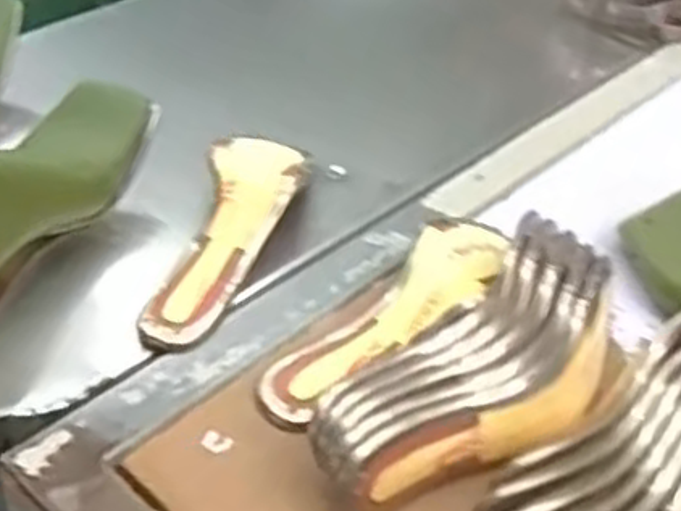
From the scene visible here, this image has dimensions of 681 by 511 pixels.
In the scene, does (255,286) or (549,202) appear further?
(549,202)

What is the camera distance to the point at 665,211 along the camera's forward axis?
0.72m

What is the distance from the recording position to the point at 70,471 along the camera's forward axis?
55.0 centimetres

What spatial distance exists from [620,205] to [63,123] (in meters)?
0.42

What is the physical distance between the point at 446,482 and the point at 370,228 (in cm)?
22.6

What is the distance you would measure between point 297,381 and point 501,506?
5.51 inches

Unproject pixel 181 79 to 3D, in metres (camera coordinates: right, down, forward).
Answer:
(-0.183, -0.202, 1.146)

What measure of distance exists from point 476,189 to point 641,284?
142 mm

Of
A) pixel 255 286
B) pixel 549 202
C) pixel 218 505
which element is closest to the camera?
pixel 218 505

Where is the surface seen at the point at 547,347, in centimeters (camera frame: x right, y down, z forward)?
(11.4, 5.0, 56.2)

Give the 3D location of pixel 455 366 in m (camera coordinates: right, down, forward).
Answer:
(0.063, 0.060, 0.562)

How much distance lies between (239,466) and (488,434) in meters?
0.13

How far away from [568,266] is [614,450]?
0.366 feet

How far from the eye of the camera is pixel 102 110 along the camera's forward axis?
0.70m

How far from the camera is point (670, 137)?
0.86 m

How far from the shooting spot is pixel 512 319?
1.901ft

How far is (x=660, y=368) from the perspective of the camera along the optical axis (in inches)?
22.05

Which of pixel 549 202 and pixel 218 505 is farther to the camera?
pixel 549 202

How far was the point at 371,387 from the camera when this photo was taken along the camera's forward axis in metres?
0.55

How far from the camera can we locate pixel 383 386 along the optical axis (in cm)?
54.8

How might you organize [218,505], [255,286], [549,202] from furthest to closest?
[549,202] > [255,286] > [218,505]

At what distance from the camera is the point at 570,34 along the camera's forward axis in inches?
40.04
